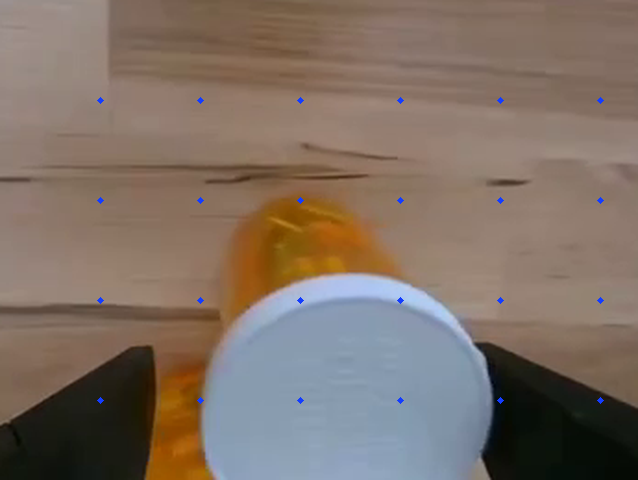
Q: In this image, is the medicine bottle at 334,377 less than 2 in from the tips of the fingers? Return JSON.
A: {"answer": true}
